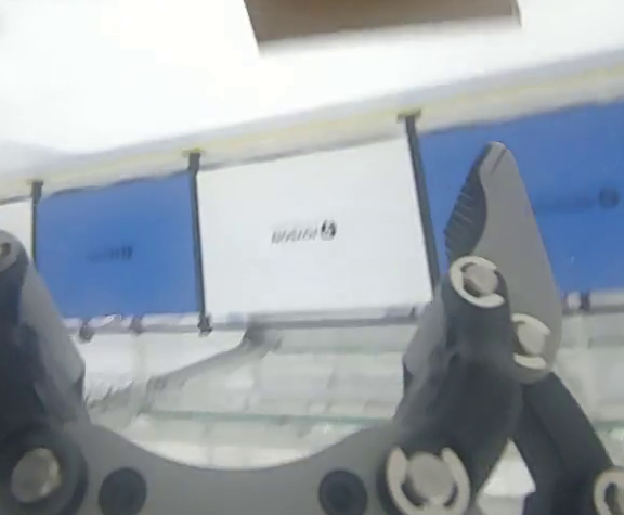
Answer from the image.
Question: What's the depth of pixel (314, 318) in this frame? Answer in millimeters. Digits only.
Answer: 3437

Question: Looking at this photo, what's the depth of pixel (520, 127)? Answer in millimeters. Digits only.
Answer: 2979

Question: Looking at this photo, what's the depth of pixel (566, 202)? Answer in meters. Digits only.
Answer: 2.86

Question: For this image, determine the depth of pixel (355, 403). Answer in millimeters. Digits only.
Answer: 4819

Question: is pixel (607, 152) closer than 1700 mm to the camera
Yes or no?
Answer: no

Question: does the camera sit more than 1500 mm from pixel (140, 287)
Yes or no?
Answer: yes

